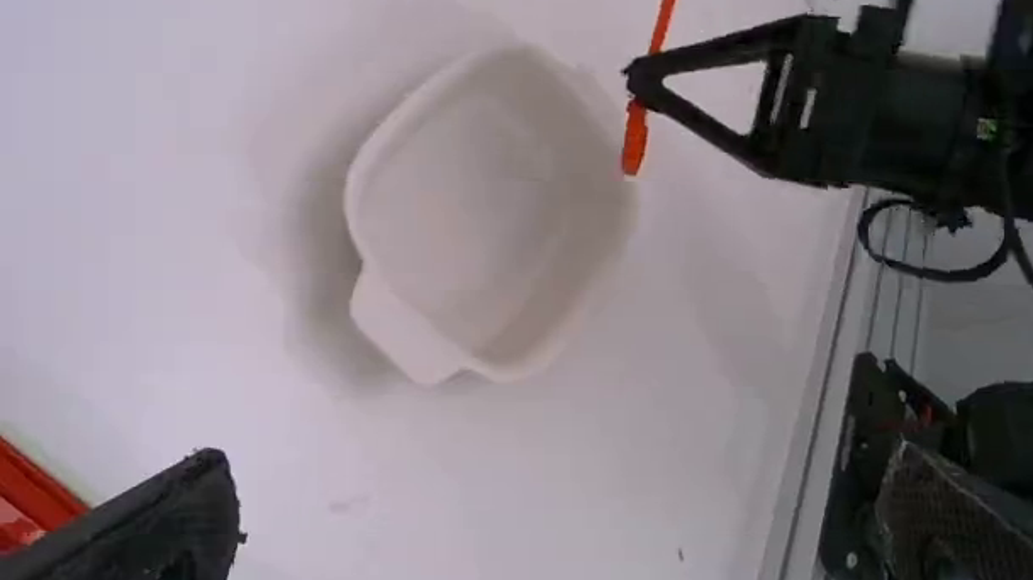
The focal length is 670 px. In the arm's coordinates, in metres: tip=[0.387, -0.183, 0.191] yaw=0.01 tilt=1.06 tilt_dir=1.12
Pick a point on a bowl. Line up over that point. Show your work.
Bowl: pixel (484, 219)
Where the gripper would land: (203, 524)
Gap right in the image: about 0.119 m
Gap up in the image: about 0.169 m
Image right, in the arm's axes = (cos(yaw), sin(yaw)) = (cos(0.01), sin(0.01)) = (1.000, 0.010)
Image up, in the arm's axes = (-sin(yaw), cos(yaw)) = (-0.010, 1.000)
Move = gap right * image right + gap up * image up = 0.119 * (1.000, 0.010) + 0.169 * (-0.010, 1.000) = (0.117, 0.170) m
New position = tip + move = (0.387, -0.183) + (0.117, 0.170) = (0.504, -0.013) m
Length of the move = sqrt(0.117^2 + 0.170^2) = 0.206 m
Lined up already (within 0.02 m)? 0.206 >= 0.02, so no
